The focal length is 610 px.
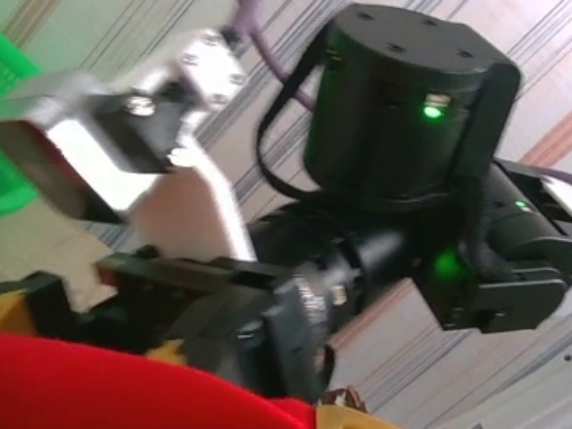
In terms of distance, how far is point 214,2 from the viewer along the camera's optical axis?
2.133 ft

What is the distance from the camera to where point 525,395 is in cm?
45.5

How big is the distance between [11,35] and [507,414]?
2.033 feet

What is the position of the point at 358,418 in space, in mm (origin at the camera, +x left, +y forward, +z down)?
(-10, 84, 28)

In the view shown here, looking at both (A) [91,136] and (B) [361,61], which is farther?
(B) [361,61]

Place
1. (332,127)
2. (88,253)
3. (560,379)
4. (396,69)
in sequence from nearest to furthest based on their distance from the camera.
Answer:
(396,69) < (332,127) < (560,379) < (88,253)

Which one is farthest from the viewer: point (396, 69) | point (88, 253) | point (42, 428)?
point (88, 253)

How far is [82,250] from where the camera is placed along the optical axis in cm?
64.1

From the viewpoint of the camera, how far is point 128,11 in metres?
0.657

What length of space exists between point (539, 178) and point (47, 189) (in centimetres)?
24.7

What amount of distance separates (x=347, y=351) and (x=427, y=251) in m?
0.565

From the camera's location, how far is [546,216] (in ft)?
0.934

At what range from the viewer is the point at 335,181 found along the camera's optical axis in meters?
0.224

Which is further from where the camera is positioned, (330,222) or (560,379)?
(560,379)

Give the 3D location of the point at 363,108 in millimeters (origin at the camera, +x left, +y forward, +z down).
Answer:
(-26, 204, -36)

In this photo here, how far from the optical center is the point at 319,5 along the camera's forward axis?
0.647 meters

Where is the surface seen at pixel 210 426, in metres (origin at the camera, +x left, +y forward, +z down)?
(0.011, 0.085, 0.030)

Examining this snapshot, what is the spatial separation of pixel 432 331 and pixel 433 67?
2.105 ft

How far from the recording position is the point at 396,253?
249mm

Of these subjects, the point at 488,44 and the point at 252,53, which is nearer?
the point at 488,44

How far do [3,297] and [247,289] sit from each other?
96 mm

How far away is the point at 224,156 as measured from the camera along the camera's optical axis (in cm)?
71.1

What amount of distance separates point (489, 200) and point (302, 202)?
0.088m
